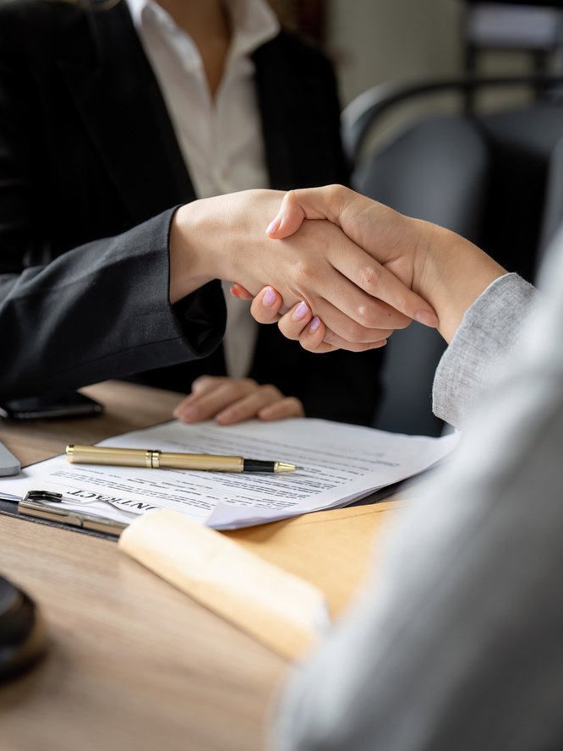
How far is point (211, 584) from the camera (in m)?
0.637
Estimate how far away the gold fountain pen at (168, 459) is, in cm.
89.7
